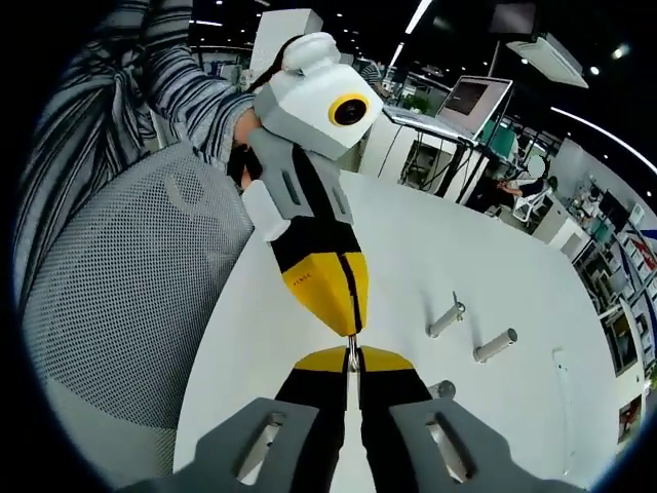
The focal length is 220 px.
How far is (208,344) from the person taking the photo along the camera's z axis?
17.9cm

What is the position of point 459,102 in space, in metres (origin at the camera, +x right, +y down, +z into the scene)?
(0.410, -0.519, 0.540)

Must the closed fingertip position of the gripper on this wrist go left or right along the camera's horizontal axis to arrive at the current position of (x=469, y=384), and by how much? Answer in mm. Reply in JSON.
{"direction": "right", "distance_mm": 153}

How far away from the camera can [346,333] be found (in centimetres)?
10.8

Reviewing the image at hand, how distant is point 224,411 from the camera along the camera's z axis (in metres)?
0.136

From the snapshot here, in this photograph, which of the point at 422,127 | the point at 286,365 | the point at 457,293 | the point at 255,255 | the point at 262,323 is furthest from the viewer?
the point at 422,127

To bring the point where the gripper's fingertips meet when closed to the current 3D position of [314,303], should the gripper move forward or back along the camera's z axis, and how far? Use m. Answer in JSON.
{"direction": "back", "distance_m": 0.021}

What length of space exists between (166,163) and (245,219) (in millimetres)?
149

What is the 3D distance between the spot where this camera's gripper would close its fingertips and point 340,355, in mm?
31

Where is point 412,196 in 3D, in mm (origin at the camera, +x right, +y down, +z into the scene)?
(170, -131, 494)

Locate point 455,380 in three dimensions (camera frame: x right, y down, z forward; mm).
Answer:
(135, 154, 198)

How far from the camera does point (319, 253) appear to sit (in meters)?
0.107

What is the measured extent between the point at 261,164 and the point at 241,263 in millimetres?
189

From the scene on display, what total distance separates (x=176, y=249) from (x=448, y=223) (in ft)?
1.634

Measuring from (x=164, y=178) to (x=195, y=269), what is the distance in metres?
0.117

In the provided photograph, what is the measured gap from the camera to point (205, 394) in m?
0.141

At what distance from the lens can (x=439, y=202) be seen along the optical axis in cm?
51.2

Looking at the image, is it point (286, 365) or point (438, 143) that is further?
point (438, 143)

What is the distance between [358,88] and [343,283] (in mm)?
116

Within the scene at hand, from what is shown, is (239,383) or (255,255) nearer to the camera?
(239,383)

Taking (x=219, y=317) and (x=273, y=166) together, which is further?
(x=219, y=317)

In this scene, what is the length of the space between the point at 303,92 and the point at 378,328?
23.5cm

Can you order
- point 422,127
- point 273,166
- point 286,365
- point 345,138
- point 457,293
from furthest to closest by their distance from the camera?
point 422,127 → point 457,293 → point 286,365 → point 345,138 → point 273,166

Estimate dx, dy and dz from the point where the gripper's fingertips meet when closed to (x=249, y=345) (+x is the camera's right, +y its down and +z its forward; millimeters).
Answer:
(-97, 35, 66)

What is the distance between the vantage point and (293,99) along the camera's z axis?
0.099 m

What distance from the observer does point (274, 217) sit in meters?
0.101

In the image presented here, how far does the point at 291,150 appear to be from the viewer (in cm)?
12.9
